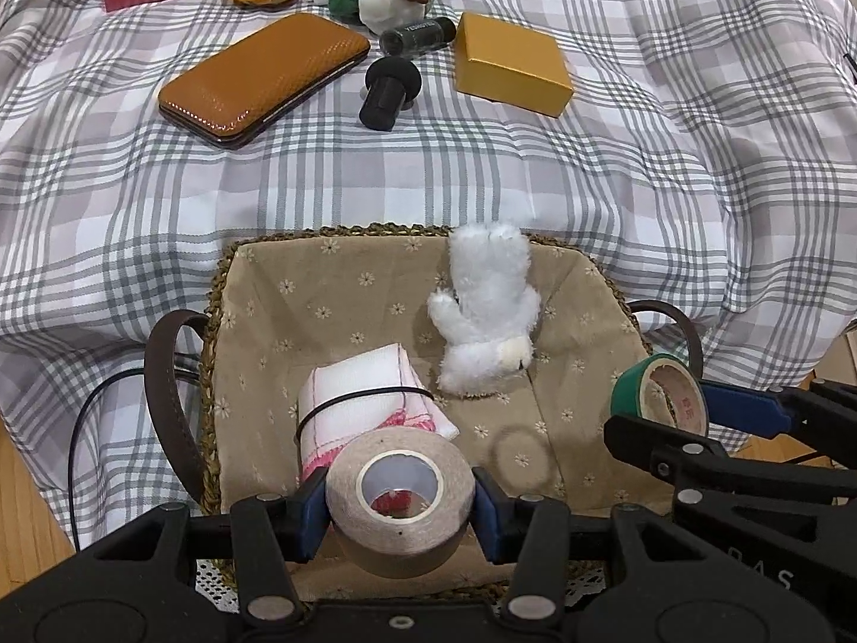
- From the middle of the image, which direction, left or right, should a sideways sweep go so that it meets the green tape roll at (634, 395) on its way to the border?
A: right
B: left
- A
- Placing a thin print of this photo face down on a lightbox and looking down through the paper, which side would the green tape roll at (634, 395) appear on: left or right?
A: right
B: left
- B
